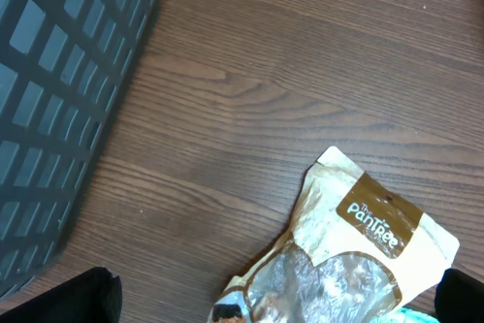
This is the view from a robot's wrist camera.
left or right of the gripper, the snack pouch at (x=362, y=252)?
=> Looks like right.
How far to go forward till I'm level with the snack pouch at (x=362, y=252)? Round it.
=> About 15 centimeters along the axis.
